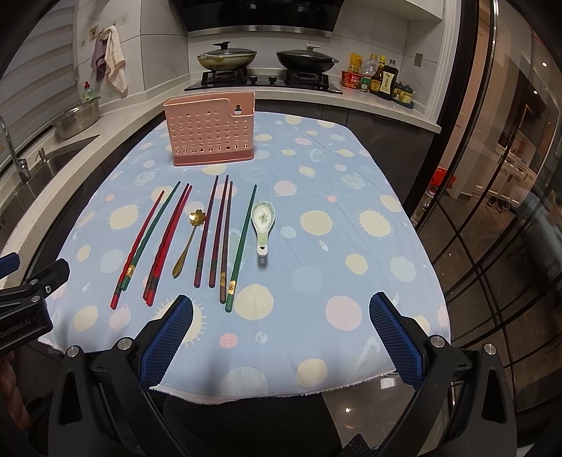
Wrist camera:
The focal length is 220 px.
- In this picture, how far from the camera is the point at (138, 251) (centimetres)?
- 27.4cm from the camera.
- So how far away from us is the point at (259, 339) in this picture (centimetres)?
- Roughly 21.5cm.
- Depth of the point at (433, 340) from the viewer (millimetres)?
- The depth is 64mm.
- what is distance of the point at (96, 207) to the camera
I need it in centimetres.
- 32.3cm, roughly.
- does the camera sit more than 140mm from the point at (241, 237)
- Yes
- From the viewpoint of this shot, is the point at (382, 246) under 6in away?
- No
